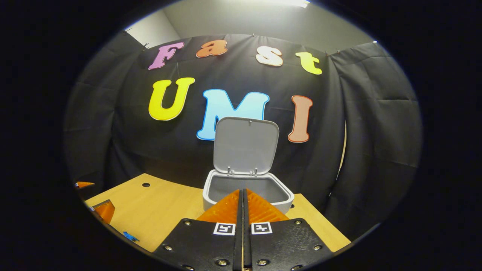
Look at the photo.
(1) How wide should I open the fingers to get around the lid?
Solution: 185 mm.
